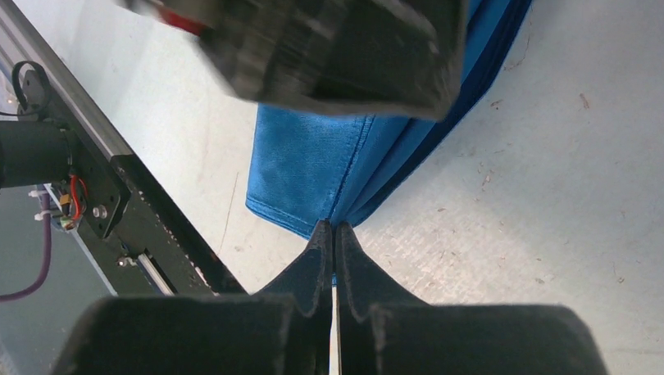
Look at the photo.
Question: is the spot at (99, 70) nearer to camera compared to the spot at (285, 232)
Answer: No.

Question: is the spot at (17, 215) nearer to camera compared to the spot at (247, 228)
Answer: No.

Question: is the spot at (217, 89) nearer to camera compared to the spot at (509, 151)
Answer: No.

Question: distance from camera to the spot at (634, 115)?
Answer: Somewhere near 0.149 m.

